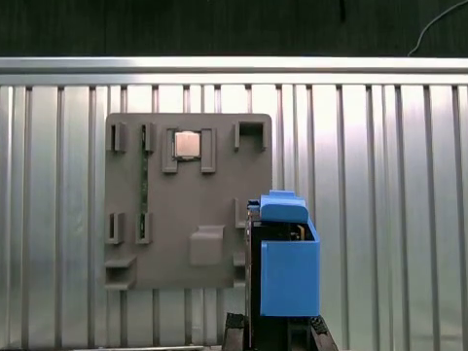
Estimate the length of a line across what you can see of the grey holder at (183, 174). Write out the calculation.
Real size: about 21.4 cm
Edge pixels: (188, 114), (188, 287)
Size in pixels = 287 - 114 = 173 px
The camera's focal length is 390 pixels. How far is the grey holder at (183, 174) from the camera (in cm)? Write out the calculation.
Distance = focal length * real size / size in pixels = 390 * 21.4 / 173 = 48.2 cm
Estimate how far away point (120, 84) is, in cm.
48.8
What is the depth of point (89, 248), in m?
0.473
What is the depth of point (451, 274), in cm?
49.5
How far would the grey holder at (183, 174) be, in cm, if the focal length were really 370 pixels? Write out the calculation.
Distance = focal length * real size / size in pixels = 370 * 21.4 / 173 = 45.8 cm
